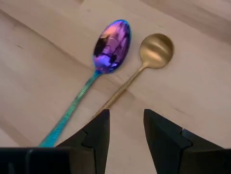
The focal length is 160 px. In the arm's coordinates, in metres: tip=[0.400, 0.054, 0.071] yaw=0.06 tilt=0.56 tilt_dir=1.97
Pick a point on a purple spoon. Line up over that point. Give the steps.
Purple spoon: at (101, 68)
Spot straight below the gripper: (137, 114)
Gap right in the picture ≈ -0.040 m
Gap up in the picture ≈ 0.054 m
Picture right, in the arm's axes = (cos(yaw), sin(yaw)) = (cos(0.06), sin(0.06)) = (0.998, 0.060)
Picture up, in the arm's axes = (-sin(yaw), cos(yaw)) = (-0.060, 0.998)
Move = gap right · picture right + gap up · picture up = -0.040 · (0.998, 0.060) + 0.054 · (-0.060, 0.998) = (-0.043, 0.051) m
Target = tip + move = (0.400, 0.054) + (-0.043, 0.051) = (0.357, 0.105) m
Distance to move = √((-0.043)² + 0.051²) = 0.067 m
Lined up already (within 0.02 m)? 0.067 ≥ 0.02, so no
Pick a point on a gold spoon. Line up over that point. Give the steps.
Gold spoon: at (142, 68)
Spot straight below the gripper: (137, 114)
Gap right in the picture ≈ 0.007 m
Gap up in the picture ≈ 0.056 m
Picture right, in the arm's axes = (cos(yaw), sin(yaw)) = (cos(0.06), sin(0.06)) = (0.998, 0.060)
Picture up, in the arm's axes = (-sin(yaw), cos(yaw)) = (-0.060, 0.998)
Move = gap right · picture right + gap up · picture up = 0.007 · (0.998, 0.060) + 0.056 · (-0.060, 0.998) = (0.004, 0.056) m
Target = tip + move = (0.400, 0.054) + (0.004, 0.056) = (0.404, 0.110) m
Distance to move = √(0.004² + 0.056²) = 0.056 m
Lined up already (within 0.02 m)? 0.056 ≥ 0.02, so no
